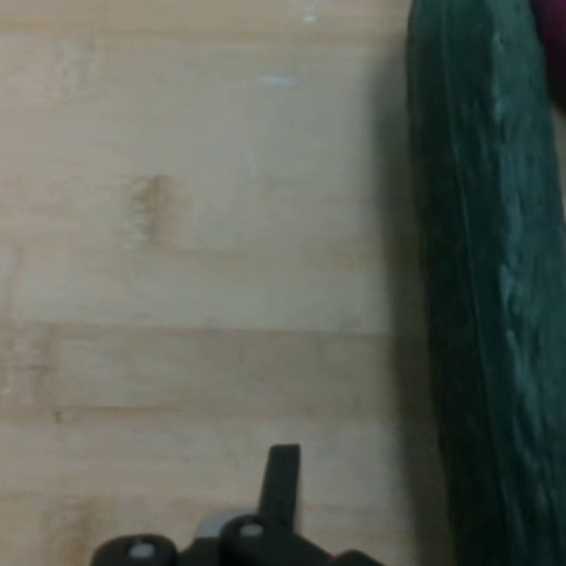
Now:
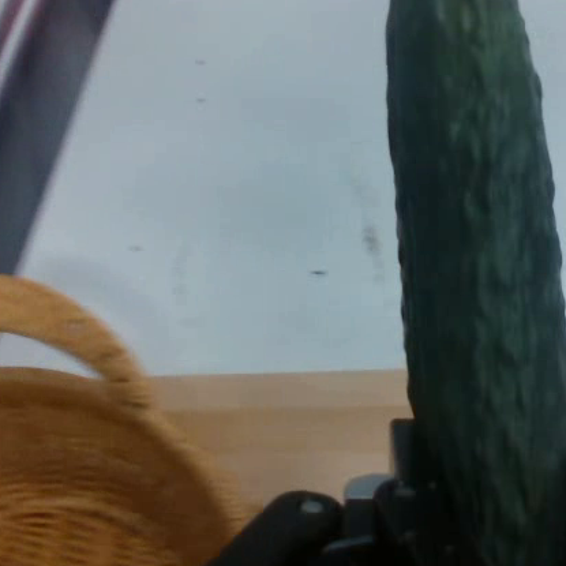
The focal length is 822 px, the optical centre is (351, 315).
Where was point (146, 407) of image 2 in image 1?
out of view
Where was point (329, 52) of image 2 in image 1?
out of view
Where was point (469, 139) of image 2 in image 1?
moved
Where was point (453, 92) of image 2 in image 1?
moved
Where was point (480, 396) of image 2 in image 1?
moved
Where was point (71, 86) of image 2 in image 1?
out of view
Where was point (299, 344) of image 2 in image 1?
out of view
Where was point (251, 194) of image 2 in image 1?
out of view
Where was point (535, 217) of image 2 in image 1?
moved
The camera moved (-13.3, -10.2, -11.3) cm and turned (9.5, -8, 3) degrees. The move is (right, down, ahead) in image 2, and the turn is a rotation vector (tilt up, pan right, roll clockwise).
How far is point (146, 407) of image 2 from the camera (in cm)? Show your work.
Same point in image 1: out of view, so can't triangulate
Depth ≈ 35.4 cm
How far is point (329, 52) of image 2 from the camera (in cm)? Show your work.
Same point in image 1: out of view, so can't triangulate
Depth ≈ 50.9 cm
